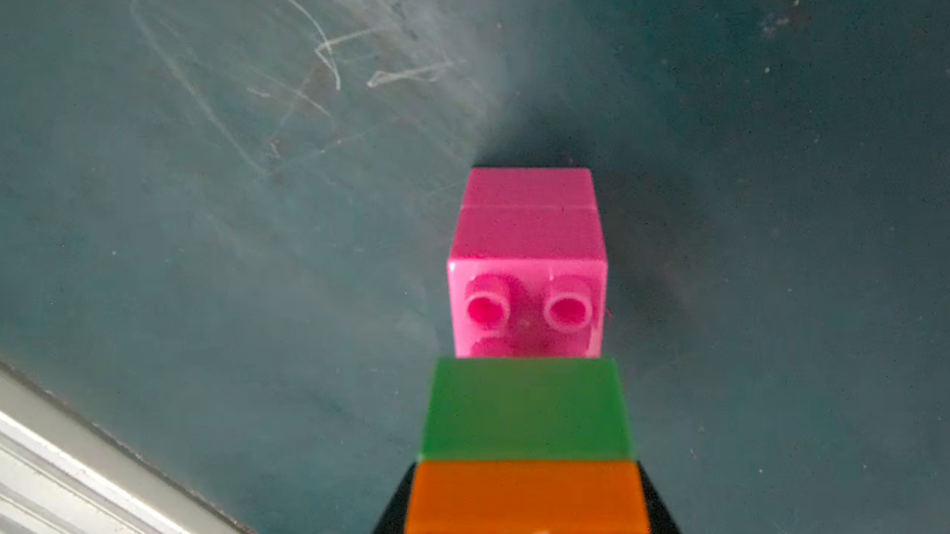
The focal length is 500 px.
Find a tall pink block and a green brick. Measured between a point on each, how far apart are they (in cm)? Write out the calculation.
Tall pink block: at (527, 253), depth ≈ 10.1 cm
Green brick: at (512, 409), depth ≈ 7.9 cm
Difference in the image plane ≈ 2.1 cm
Depth difference = 10.1 − 7.9 = 2.2 cm
Distance = √(difference in the image plane² + depth difference²) = √(2.1² + 2.2²) = 3.0 cm
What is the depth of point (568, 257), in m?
0.100
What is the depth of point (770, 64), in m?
0.121
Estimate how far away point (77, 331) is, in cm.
16.5
